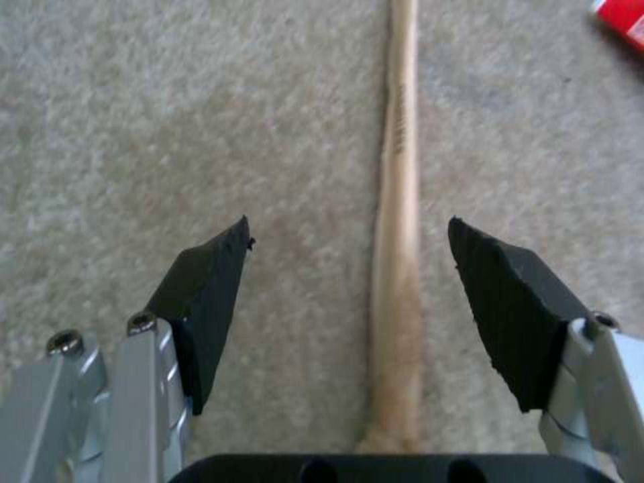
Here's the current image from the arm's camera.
**Question:** Would the surface at column 208, row 345 be farther from the viewpoint than the surface at column 451, row 234? (Y/N)
**Answer:** N

**Question:** How far is the surface at column 25, row 382 from me, looking through this camera (cm)? No need to be exact.
**Answer:** about 7 cm

**Question:** how far apart the surface at column 56, row 378 and the surface at column 451, row 234
Give it in cm. No need to be exact.
**Answer:** about 14 cm

**Question:** Estimate how far from the lens the surface at column 130, row 354 is. Give it in cm. No need to be exact.
**Answer:** about 8 cm

**Question:** Report the depth value at the surface at column 617, row 352. Give it in cm. No need to be exact.
**Answer:** about 7 cm

**Question:** Along the viewing direction, how far away is the surface at column 56, row 378 (cm)? No need to be exact.
**Answer:** about 7 cm

